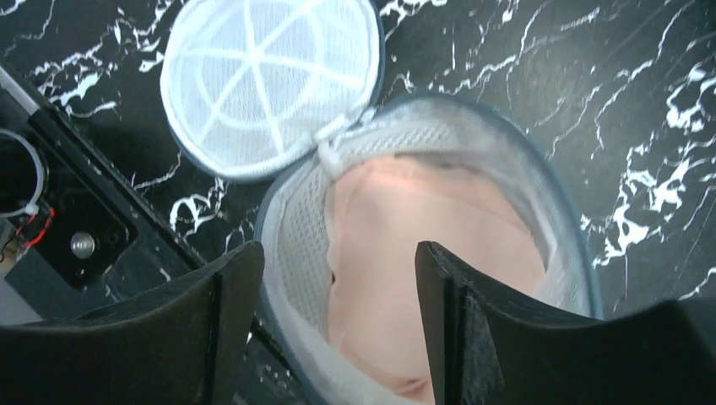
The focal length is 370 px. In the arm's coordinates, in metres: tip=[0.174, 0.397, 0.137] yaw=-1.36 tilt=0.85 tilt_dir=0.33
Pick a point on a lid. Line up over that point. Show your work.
Lid: at (269, 80)
Going straight down, the gripper lands at: (360, 227)
Offset right in the image ≈ -0.064 m
Offset up in the image ≈ 0.100 m
Image right, in the arm's axes = (cos(yaw), sin(yaw)) = (cos(-1.36), sin(-1.36)) = (0.209, -0.978)
Image up, in the arm's axes = (-sin(yaw), cos(yaw)) = (0.978, 0.209)
Move = offset right × image right + offset up × image up = -0.064 × (0.209, -0.978) + 0.100 × (0.978, 0.209) = (0.084, 0.083) m
Target = tip + move = (0.174, 0.397) + (0.084, 0.083) = (0.258, 0.480) m
Distance to move = √(0.084² + 0.083²) = 0.118 m
Lined up before the move (within 0.02 m)? 0.118 ≥ 0.02, so no
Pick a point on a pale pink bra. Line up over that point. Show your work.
Pale pink bra: at (384, 245)
Going straight down, the gripper lands at: (360, 227)
Offset right in the image ≈ 0.015 m
Offset up in the image ≈ -0.011 m
Image right, in the arm's axes = (cos(yaw), sin(yaw)) = (cos(-1.36), sin(-1.36)) = (0.209, -0.978)
Image up, in the arm's axes = (-sin(yaw), cos(yaw)) = (0.978, 0.209)
Move = offset right × image right + offset up × image up = 0.015 × (0.209, -0.978) + (-0.011) × (0.978, 0.209) = (-0.008, -0.017) m
Target = tip + move = (0.174, 0.397) + (-0.008, -0.017) = (0.166, 0.380) m
Distance to move = √((-0.008)² + (-0.017)²) = 0.019 m
Lined up before the move (within 0.02 m)? 0.019 < 0.02, so yes
